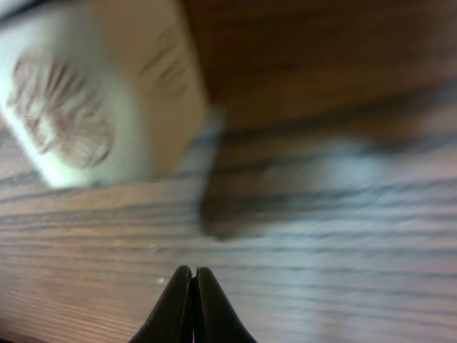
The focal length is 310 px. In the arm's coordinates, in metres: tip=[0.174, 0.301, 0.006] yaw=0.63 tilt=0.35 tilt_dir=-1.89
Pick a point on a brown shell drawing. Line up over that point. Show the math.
Brown shell drawing: pixel (56, 99)
Where the gripper would land: (205, 243)
Error right in the image ≈ -0.020 m
Error up in the image ≈ 0.063 m
Image right, in the arm's axes = (cos(yaw), sin(yaw)) = (cos(0.63), sin(0.63)) = (0.808, 0.589)
Image up, in the arm's axes = (-sin(yaw), cos(yaw)) = (-0.589, 0.808)
Move = error right * image right + error up * image up = -0.020 * (0.808, 0.589) + 0.063 * (-0.589, 0.808) = (-0.053, 0.039) m
New position = tip + move = (0.174, 0.301) + (-0.053, 0.039) = (0.121, 0.340) m
Length of the move = sqrt((-0.053)^2 + 0.039^2) = 0.066 m
Lined up before the move (within 0.02 m)? 0.066 >= 0.02, so no
